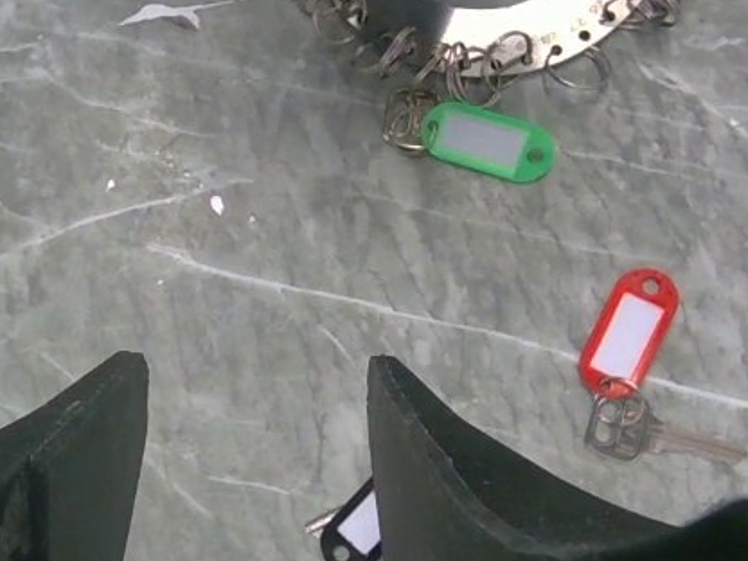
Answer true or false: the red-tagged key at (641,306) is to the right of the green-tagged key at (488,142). true
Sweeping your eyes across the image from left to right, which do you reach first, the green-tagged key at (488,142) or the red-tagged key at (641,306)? the green-tagged key
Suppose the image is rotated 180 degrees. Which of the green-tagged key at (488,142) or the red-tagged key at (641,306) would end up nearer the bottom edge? the green-tagged key
